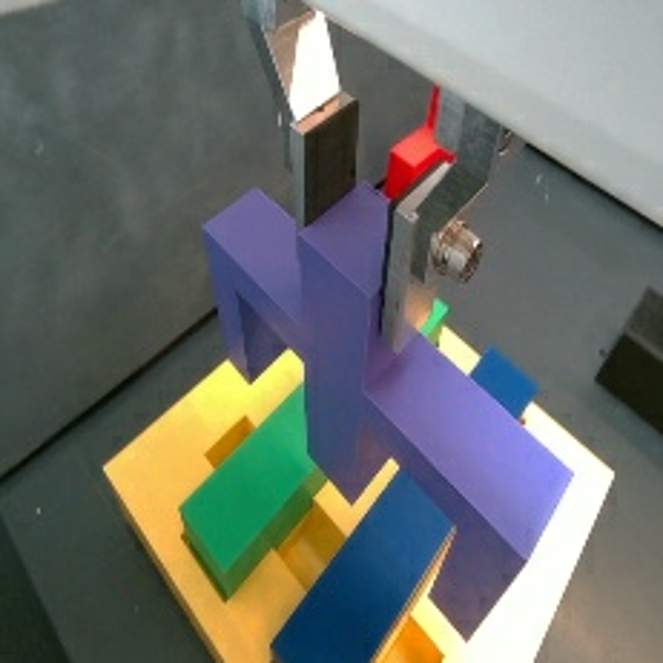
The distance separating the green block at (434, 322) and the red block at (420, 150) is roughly 19.4 centimetres.
